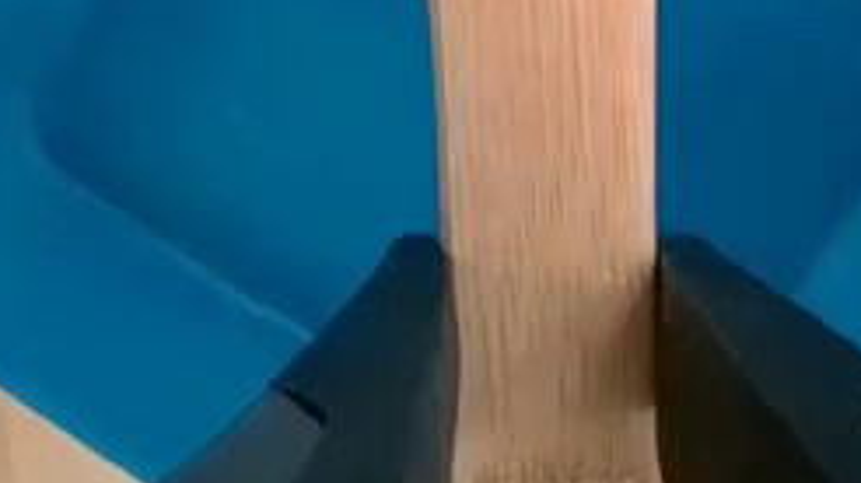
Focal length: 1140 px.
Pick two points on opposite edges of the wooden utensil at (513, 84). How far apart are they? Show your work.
True size ≈ 1.8 cm
Edges: (438, 87), (652, 79)
Size in the image = sqrt((652 - 438)^2 + (87 - 79)^2) = 214 px
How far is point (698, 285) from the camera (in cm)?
9.1
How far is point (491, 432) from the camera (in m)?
0.099
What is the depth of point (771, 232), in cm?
23.8
